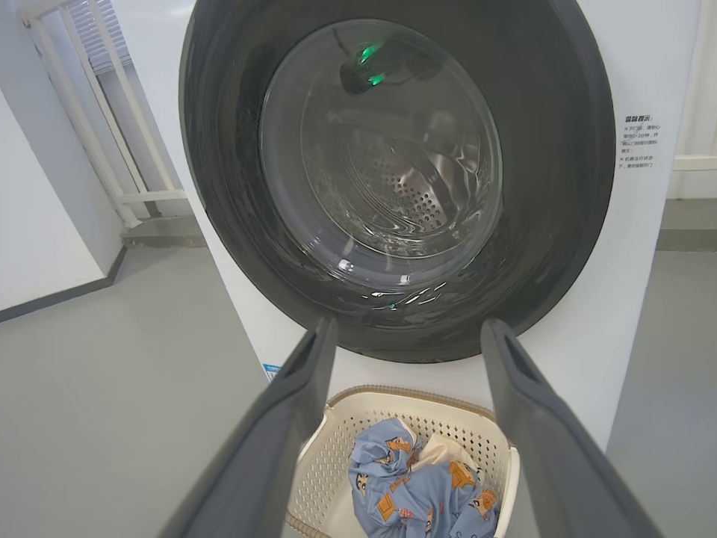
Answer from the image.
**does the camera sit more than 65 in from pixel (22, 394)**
No

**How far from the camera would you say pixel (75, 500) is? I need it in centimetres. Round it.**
65 cm

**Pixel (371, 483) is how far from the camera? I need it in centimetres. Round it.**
48 cm

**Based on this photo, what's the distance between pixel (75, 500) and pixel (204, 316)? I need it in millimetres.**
555 mm

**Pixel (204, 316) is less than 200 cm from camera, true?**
Yes

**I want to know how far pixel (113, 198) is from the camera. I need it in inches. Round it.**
63 in

